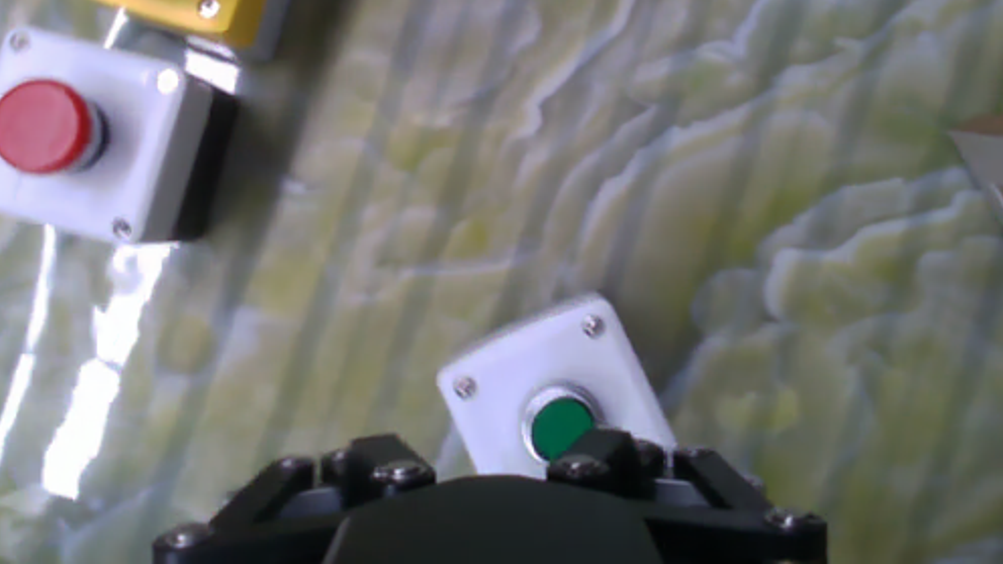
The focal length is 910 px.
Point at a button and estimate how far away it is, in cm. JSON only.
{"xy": [45, 126], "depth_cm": 30.9}
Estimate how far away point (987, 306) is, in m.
0.40
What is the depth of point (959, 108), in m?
0.39
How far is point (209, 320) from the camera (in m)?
0.40
